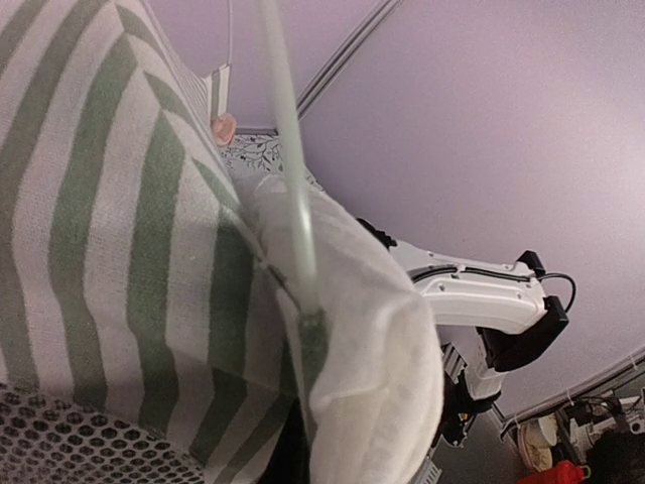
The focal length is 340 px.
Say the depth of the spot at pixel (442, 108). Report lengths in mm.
705 millimetres.
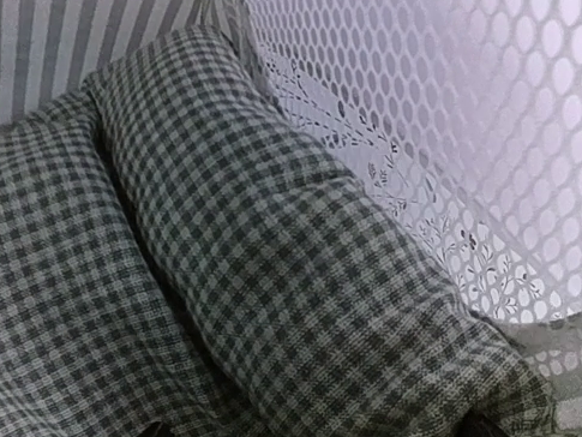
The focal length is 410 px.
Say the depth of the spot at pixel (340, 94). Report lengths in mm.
380 millimetres.
